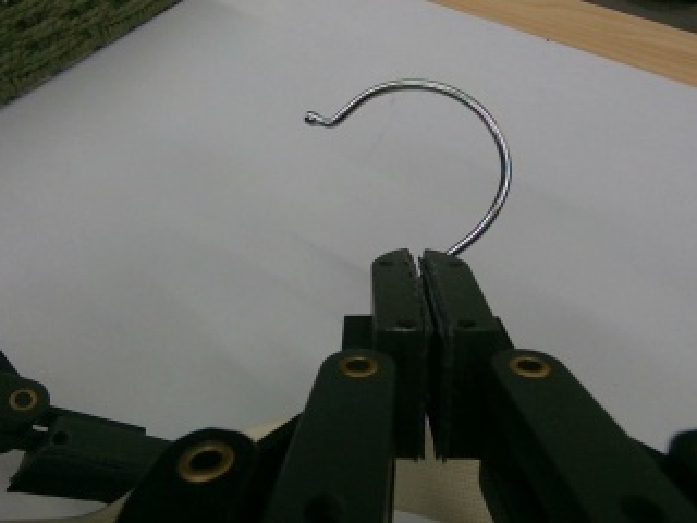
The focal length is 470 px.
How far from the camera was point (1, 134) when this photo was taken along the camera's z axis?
245mm

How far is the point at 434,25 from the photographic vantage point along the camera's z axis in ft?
0.93

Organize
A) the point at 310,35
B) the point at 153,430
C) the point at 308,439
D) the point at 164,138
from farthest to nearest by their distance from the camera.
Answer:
1. the point at 310,35
2. the point at 164,138
3. the point at 153,430
4. the point at 308,439

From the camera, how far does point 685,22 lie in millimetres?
1278

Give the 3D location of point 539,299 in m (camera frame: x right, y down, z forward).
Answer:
(0.073, 0.015, 0.178)

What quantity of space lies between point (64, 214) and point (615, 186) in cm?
24.6

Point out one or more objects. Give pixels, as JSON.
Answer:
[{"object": "wire hook", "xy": [506, 155]}]

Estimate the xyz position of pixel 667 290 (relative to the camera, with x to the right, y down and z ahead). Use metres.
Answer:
(0.124, 0.011, 0.176)

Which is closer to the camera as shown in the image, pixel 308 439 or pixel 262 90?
pixel 308 439

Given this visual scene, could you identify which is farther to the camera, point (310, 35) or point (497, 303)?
point (310, 35)

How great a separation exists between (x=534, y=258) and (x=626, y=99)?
120 millimetres

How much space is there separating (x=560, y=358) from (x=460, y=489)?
0.204ft

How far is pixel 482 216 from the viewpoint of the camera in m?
0.20

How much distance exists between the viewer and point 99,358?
0.572 feet

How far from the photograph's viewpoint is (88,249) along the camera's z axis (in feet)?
0.66

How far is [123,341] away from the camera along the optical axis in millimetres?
178

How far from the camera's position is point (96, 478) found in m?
0.11
